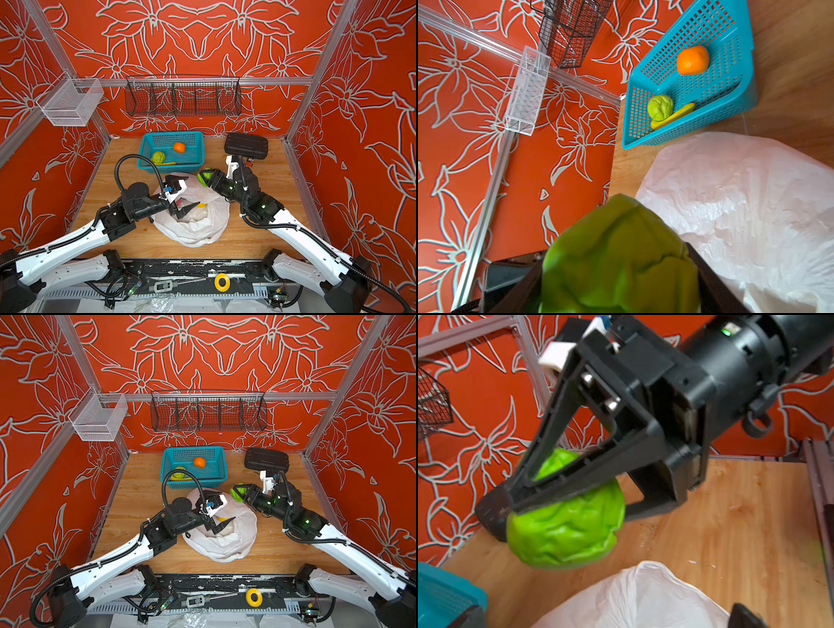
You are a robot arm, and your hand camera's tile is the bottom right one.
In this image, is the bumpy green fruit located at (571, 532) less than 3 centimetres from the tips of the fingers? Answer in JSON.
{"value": false}
